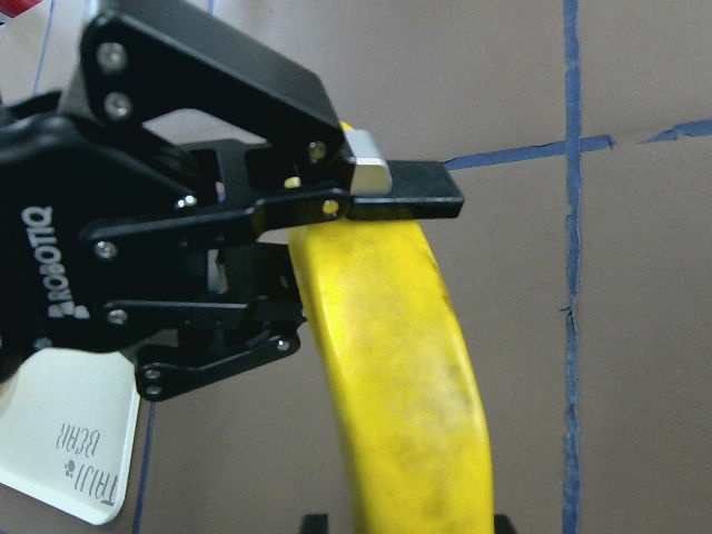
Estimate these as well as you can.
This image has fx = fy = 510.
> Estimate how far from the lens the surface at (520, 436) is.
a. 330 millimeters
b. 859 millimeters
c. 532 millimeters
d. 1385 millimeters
a. 330 millimeters
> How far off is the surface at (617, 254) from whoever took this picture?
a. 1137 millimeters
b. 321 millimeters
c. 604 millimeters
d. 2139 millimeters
b. 321 millimeters
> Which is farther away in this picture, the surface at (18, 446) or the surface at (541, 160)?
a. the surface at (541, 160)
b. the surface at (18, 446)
b. the surface at (18, 446)
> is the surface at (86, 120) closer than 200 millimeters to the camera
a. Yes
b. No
a. Yes
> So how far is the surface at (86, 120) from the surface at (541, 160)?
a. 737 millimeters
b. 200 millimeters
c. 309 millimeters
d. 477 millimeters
c. 309 millimeters
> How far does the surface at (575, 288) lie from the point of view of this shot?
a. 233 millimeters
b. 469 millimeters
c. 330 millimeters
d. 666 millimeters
c. 330 millimeters
